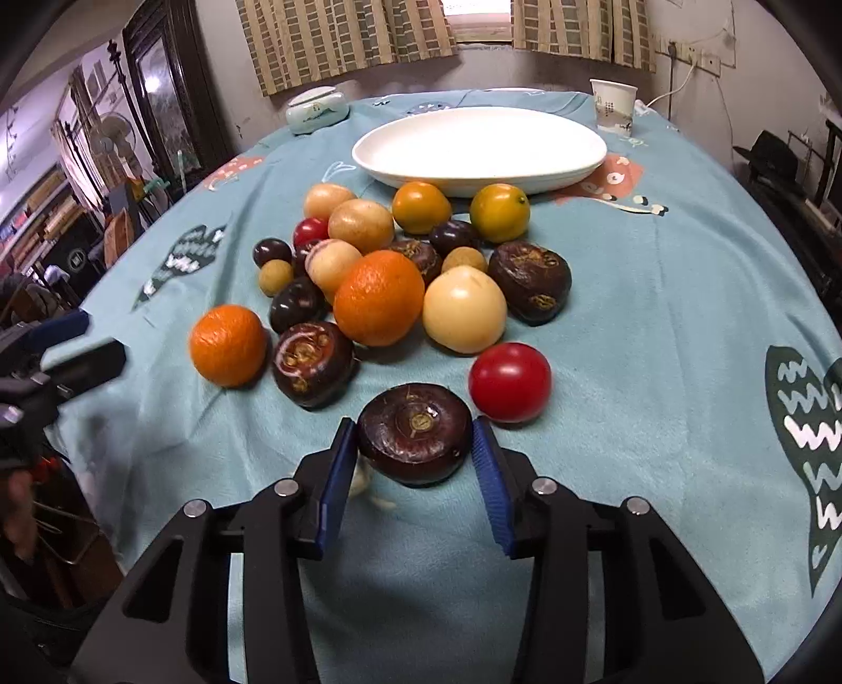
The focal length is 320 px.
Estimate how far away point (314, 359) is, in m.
0.142
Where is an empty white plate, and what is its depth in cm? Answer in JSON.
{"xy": [479, 144], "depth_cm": 31.2}
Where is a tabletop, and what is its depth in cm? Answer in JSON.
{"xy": [657, 314], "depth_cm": 14.2}
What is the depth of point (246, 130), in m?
1.262
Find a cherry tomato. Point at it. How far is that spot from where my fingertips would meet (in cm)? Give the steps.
Where the fingertips would meet: pixel (419, 433), depth ≈ 12.9 cm
Cherry tomato: pixel (509, 381), depth ≈ 11.3 cm
Ahead = object depth - fingertip depth = 11.3 - 12.9 = -1.6 cm
Right of the fingertips ≈ 3.2 cm
Down from the fingertips ≈ -2.3 cm
Straight-line distance = √(ahead² + right² + down²) = √((-1.6)² + 3.2² + (-2.3)²) = 4.3 cm
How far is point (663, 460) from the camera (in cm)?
9.7
